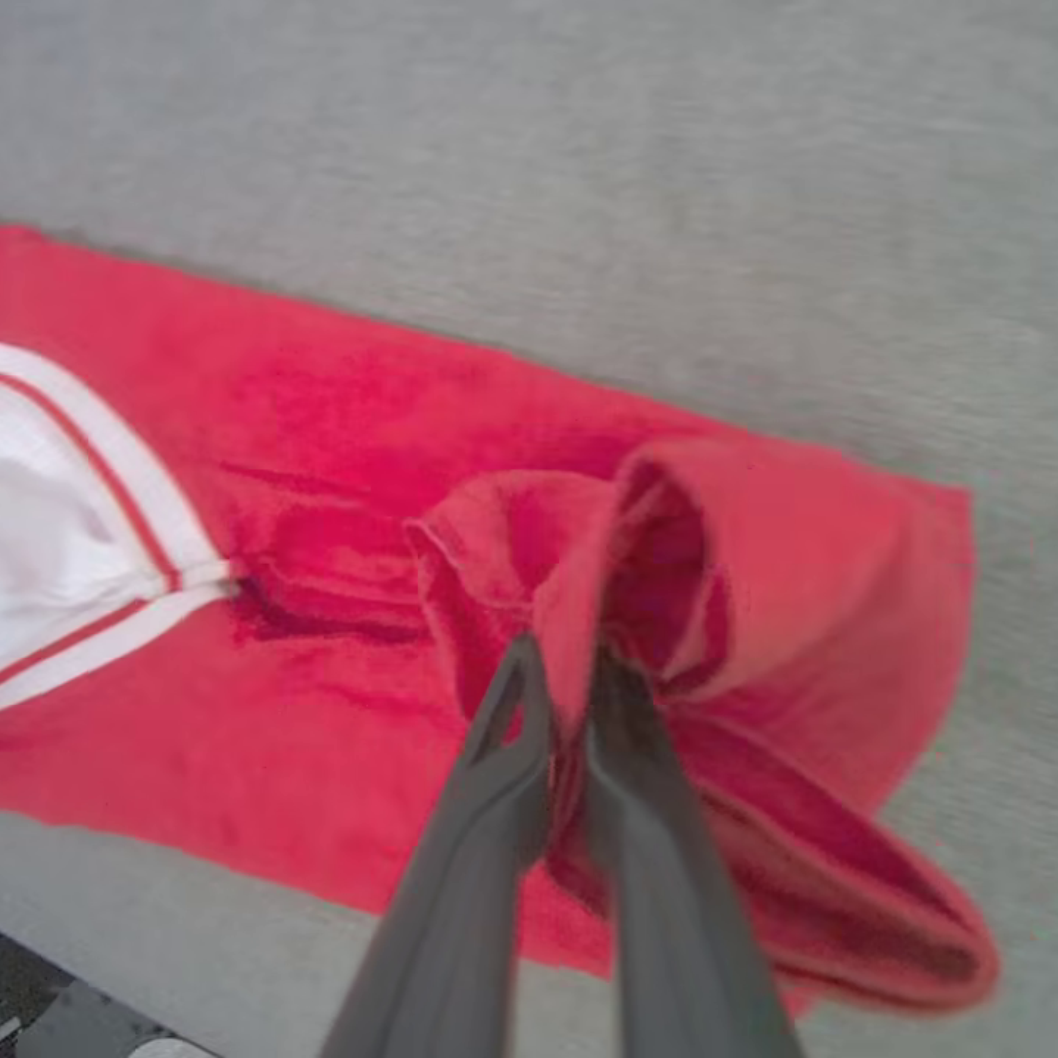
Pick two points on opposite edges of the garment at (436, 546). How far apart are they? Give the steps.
Physical span ≈ 15.3 cm
Edges: (337, 902), (492, 351)
Span in the image = √((492 - 337)² + (902 - 351)²) = 572 px
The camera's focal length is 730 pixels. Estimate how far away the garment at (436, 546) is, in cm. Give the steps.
Distance from the camera = focal length × physical span / span in the image = 730 × 15.3 / 572 = 19.5 cm
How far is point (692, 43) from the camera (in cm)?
19.0
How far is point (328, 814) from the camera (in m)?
0.19
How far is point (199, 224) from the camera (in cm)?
21.1
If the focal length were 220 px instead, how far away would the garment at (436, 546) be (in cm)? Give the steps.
Distance from the camera = focal length × physical span / span in the image = 220 × 15.3 / 572 = 5.9 cm
